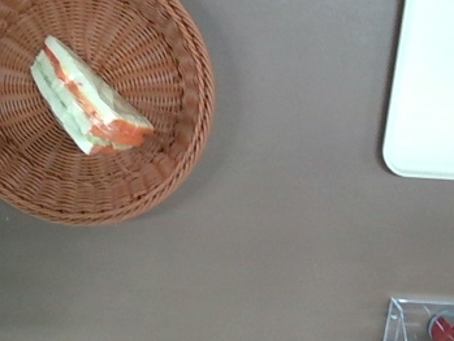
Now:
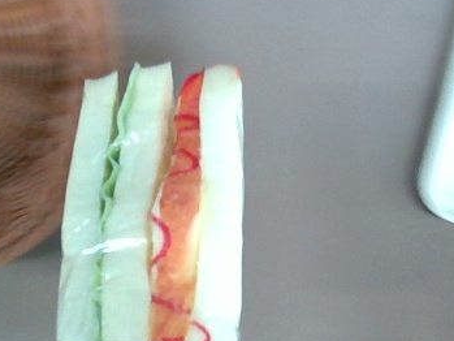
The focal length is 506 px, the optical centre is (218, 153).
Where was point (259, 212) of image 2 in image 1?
[290, 179]
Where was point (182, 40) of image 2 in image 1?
[242, 81]
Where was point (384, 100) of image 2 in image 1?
[356, 108]
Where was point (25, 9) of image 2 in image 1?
[159, 68]
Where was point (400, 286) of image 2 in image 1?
[377, 221]
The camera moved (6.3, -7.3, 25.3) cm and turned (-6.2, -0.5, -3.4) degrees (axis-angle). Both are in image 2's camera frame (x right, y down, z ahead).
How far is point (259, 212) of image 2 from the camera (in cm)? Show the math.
In image 1: (290, 179)
Lens distortion: small
With the camera's turn undone = (290, 179) rotated by (6.2, 0.5, 3.4) degrees = (294, 129)
Parallax in y = 129 - 212 = -83 px
Pixels from centre = 129 - 153 = -24 px
Depth = (focal length × move down - pixels from centre × move ahead) / parallax = (506 × (-7.3) - (-24) × 25.3) / (-83) = (-3693.8 - (-607.2)) / (-83) = -3086.6 / (-83) = 37.2 cm
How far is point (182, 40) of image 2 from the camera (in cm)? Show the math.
In image 1: (242, 81)
Lens distortion: small
With the camera's turn undone = (242, 81) rotated by (6.2, 0.5, 3.4) degrees = (253, 26)
Parallax in x = 253 - 182 = 71 px
Pixels from centre = 253 - 218 = 35 px
Depth = (focal length × move right - pixels from centre × move ahead) / parallax = (506 × 6.3 - 35 × 25.3) / 71 = (3187.8 - 885.5) / 71 = 2302.3 / 71 = 32.4 cm
